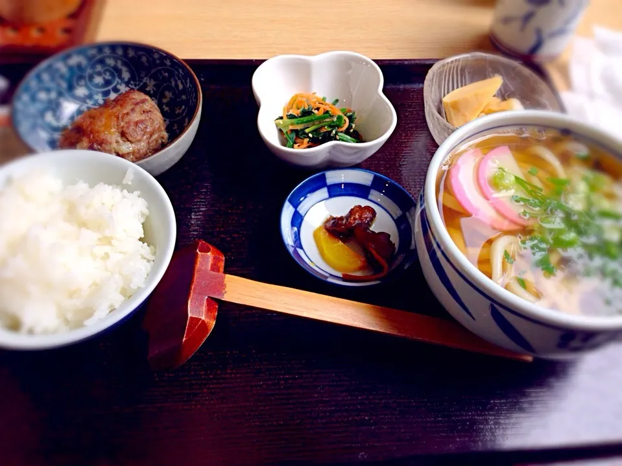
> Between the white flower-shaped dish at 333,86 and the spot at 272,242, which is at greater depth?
The white flower-shaped dish at 333,86.
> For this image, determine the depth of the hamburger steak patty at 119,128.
34.3 centimeters.
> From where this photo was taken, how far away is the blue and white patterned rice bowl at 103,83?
38.3 centimeters.
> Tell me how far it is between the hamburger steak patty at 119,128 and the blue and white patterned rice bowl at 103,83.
6.2 centimeters.
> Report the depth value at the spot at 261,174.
37.4 centimeters.
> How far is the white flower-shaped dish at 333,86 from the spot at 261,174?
9.1 centimeters.
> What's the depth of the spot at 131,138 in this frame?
34.5 centimeters.
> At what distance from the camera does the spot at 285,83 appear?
39.4 centimeters.
